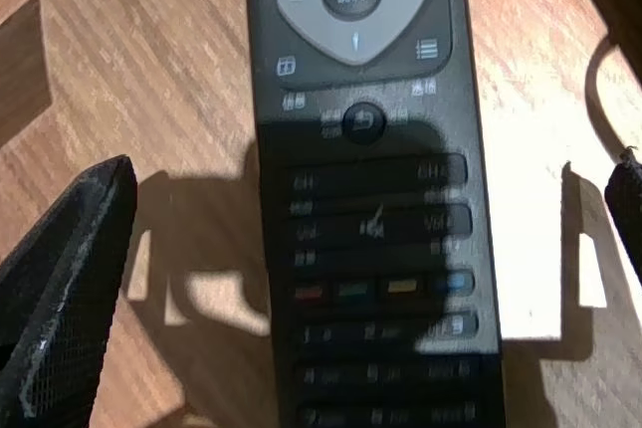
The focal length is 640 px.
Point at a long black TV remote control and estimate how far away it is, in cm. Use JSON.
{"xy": [367, 116], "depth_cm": 14.1}
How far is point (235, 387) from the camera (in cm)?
15.8
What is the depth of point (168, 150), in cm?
16.6
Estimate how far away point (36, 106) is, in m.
0.280
